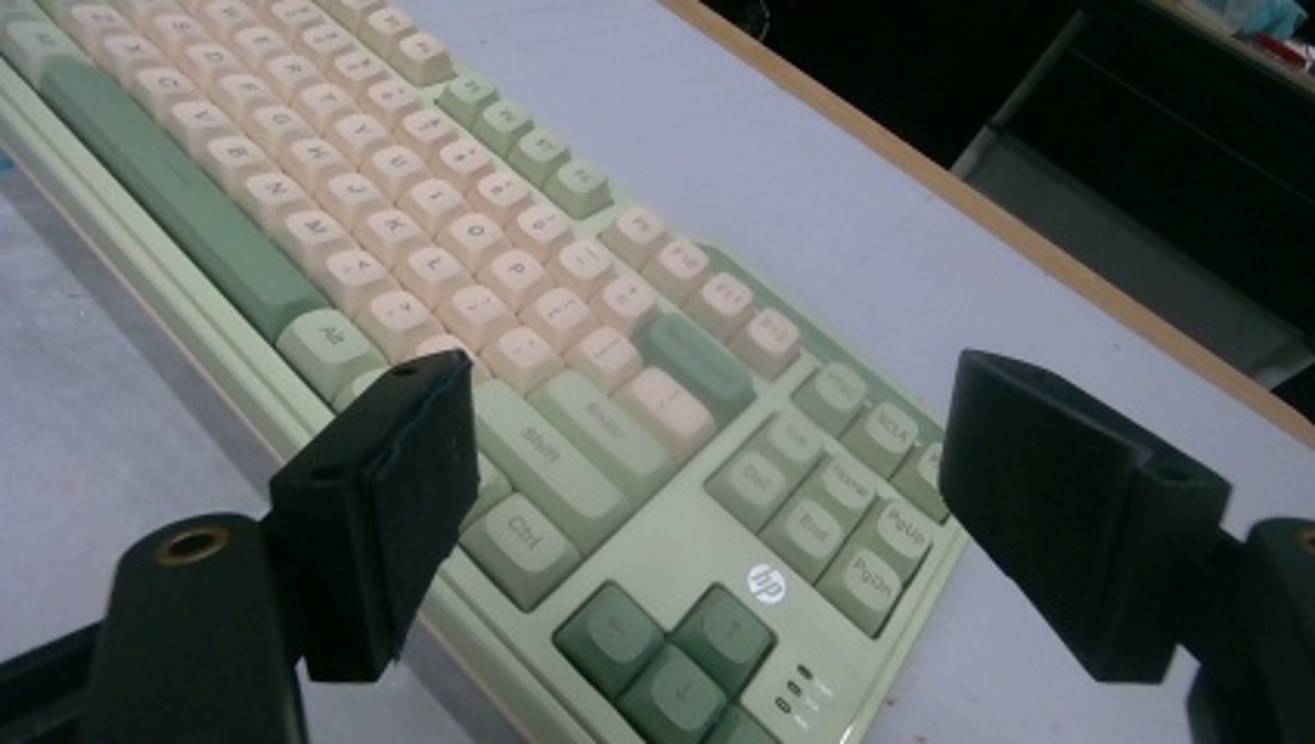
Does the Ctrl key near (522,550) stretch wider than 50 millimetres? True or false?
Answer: false
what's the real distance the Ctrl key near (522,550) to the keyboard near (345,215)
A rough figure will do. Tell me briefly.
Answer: 117 millimetres or so.
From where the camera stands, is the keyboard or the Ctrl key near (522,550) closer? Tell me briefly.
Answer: The Ctrl key is the nearer one.
